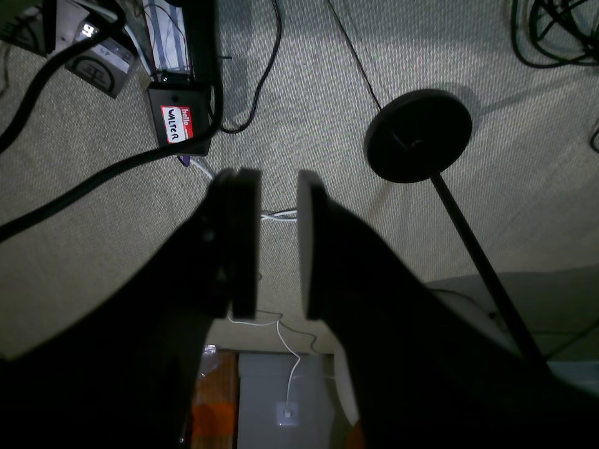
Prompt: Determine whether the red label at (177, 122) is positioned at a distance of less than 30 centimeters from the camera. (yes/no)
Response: No

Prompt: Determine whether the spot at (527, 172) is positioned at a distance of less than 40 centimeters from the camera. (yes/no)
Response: No

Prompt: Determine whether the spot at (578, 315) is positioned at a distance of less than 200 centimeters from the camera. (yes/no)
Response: Yes

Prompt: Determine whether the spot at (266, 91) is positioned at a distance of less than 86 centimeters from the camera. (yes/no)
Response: Yes

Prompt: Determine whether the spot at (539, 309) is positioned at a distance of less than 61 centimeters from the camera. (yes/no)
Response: No

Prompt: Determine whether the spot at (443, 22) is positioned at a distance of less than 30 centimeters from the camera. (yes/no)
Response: No

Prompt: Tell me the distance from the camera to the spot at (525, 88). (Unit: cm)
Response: About 70.9 centimeters from the camera.

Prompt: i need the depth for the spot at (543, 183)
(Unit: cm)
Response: I'd say 88.9 centimeters.

